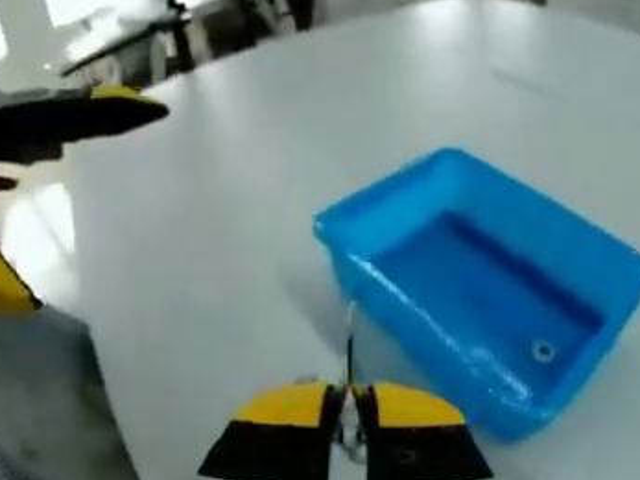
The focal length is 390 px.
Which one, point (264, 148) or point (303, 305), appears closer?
point (303, 305)

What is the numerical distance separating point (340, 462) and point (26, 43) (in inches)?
164.73

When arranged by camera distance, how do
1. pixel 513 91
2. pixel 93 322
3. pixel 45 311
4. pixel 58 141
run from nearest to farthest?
pixel 58 141
pixel 45 311
pixel 93 322
pixel 513 91

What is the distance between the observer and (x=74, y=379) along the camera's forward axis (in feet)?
0.720

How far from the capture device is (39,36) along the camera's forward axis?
2.631m

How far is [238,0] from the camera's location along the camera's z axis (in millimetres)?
1617

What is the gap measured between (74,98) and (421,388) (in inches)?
9.85

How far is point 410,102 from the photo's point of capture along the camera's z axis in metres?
0.447

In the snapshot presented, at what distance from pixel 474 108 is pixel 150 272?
1.275 feet

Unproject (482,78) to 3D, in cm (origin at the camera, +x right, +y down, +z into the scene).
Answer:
(22.7, -22.2, 47.9)

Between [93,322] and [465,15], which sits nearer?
[93,322]

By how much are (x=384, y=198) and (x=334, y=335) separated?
9.4cm

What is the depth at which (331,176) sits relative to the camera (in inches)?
14.01

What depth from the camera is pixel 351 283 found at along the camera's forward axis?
0.764 feet

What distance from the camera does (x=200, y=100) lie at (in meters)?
0.561

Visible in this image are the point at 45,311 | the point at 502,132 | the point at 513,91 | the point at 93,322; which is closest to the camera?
the point at 45,311

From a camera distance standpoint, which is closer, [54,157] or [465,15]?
[54,157]

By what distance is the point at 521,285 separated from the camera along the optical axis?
23.1cm

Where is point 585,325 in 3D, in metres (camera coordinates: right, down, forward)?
(0.161, 0.059, 0.197)

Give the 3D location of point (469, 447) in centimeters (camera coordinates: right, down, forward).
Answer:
(3.0, 4.4, 6.9)

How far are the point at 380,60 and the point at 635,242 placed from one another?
18.95 inches

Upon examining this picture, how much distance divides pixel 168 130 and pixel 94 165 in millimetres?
115

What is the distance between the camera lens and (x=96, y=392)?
0.227 m
